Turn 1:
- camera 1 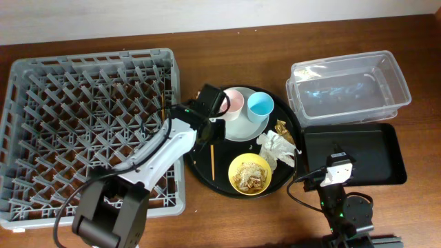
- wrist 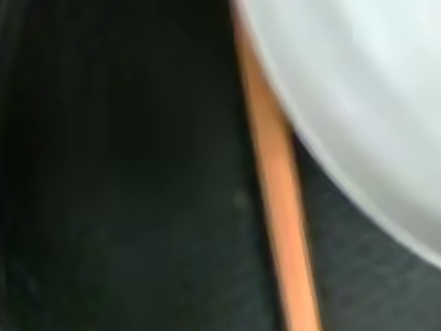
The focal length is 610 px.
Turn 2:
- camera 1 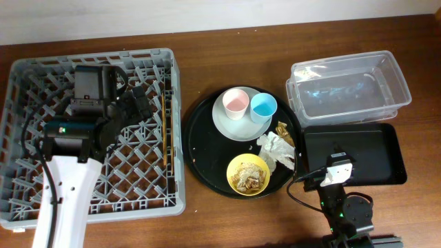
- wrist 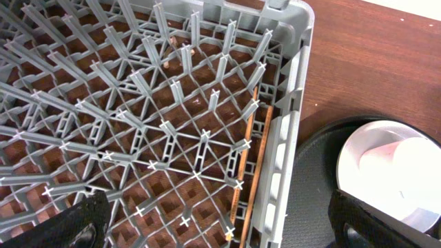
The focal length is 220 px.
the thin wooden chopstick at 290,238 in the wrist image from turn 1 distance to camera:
15 cm
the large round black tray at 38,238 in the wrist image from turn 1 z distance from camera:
16 cm
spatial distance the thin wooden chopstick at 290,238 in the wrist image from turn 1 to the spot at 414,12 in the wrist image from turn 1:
6 cm
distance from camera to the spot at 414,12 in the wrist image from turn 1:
14 cm
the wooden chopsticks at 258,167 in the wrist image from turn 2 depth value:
35 cm
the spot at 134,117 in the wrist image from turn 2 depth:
33 cm
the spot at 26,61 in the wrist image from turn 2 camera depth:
37 cm
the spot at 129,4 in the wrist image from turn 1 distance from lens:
15 cm
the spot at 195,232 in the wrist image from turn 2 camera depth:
33 cm
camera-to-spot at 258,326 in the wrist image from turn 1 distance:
16 cm
